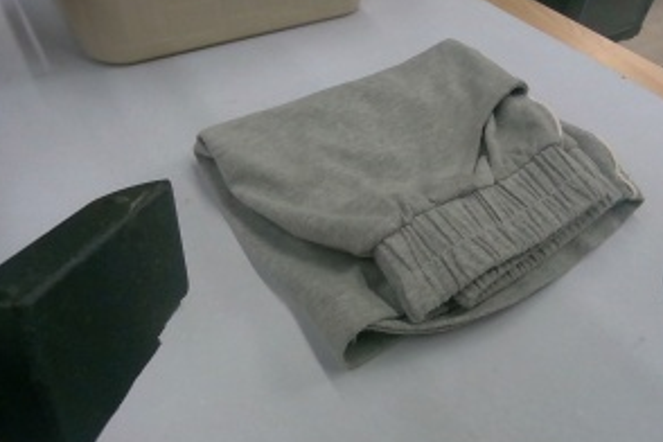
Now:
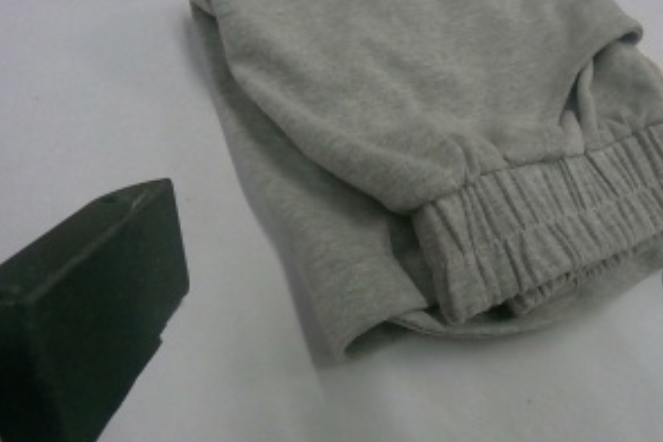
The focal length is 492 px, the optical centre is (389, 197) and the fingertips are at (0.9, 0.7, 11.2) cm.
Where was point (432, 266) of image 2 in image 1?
[393, 285]
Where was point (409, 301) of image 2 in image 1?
[381, 312]
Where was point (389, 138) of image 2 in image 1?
[346, 208]
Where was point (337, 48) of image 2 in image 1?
[301, 157]
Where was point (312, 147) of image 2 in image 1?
[295, 227]
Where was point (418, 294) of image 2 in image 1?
[389, 308]
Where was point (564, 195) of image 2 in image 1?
[482, 215]
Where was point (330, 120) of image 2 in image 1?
[305, 207]
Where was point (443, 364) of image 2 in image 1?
[424, 357]
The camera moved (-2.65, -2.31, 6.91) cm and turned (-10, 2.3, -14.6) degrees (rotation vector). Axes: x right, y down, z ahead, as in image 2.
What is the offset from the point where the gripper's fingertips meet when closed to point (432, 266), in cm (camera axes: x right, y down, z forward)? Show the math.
Same point in image 1: (393, 285)
Lens distortion: small
Without the rotation = (393, 285) rotated by (10, -2.3, 14.6) degrees = (362, 195)
Shift in y = 195 - 266 = -71 px
Pixels from centre = 195 - 197 = -2 px
Depth = (focal length × move down - pixels from centre × move ahead) / shift = (492 × (-2.31) - (-2) × 6.91) / (-71) = (-1136.52 - (-13.82)) / (-71) = -1122.7 / (-71) = 15.8 cm
Right of the camera = (x - centre x) × depth / focal length = (432 - 389) × 15.8 / 492 = 1.4 cm
Down from the camera = (y - centre y) × depth / focal length = (266 - 197) × 15.8 / 492 = 2.2 cm
Offset = (right, down, depth) - fingertips = (1.4, 2.2, 15.8) - (0.9, 0.7, 11.2) = (0.5, 1.5, 4.6) cm
Is that point where the fingertips would close? no
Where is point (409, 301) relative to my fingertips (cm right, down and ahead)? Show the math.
Same point in image 1: (381, 312)
Lens distortion: small
Without the rotation = (381, 312) rotated by (10, -2.3, 14.6) degrees = (344, 217)
Shift in y = 217 - 301 = -84 px
Pixels from centre = 217 - 197 = 20 px
Depth = (focal length × move down - pixels from centre × move ahead) / shift = (492 × (-2.31) - 20 × 6.91) / (-84) = (-1136.52 - 138.2) / (-84) = -1274.72 / (-84) = 15.2 cm
Right of the camera = (x - centre x) × depth / focal length = (409 - 389) × 15.2 / 492 = 0.6 cm
Down from the camera = (y - centre y) × depth / focal length = (301 - 197) × 15.2 / 492 = 3.2 cm
Offset = (right, down, depth) - fingertips = (0.6, 3.2, 15.2) - (0.9, 0.7, 11.2) = (-0.3, 2.5, 4.0) cm
Is that point where the fingertips would close? no
